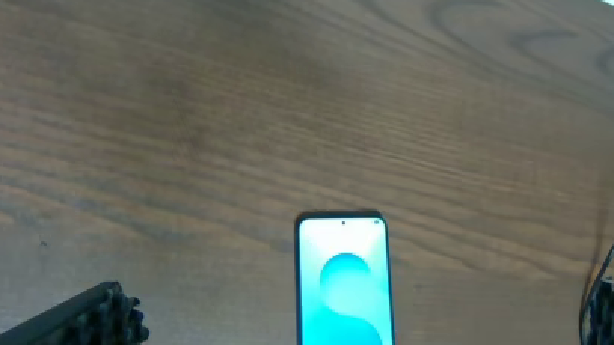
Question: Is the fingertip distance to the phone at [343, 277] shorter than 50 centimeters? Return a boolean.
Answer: true

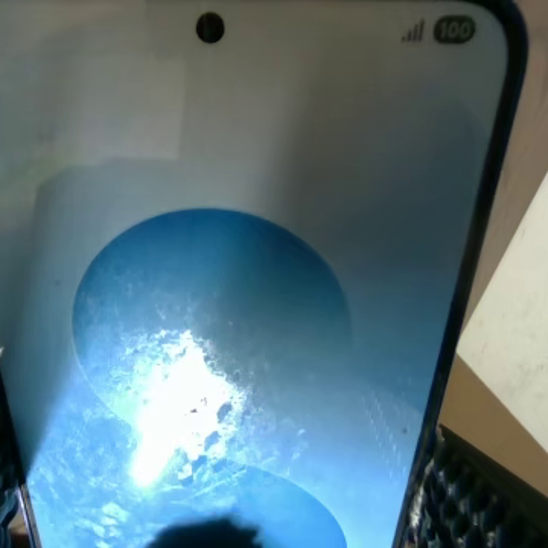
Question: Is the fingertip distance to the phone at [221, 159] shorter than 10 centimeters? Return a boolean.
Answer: true

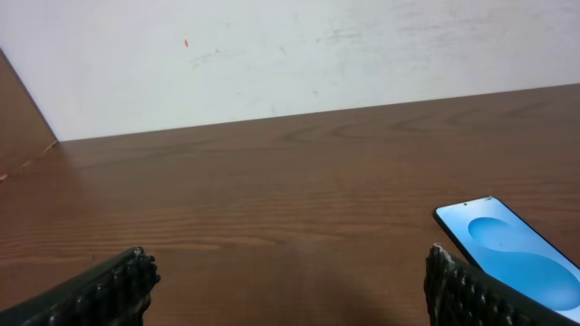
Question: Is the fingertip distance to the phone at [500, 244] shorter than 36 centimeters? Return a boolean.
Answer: true

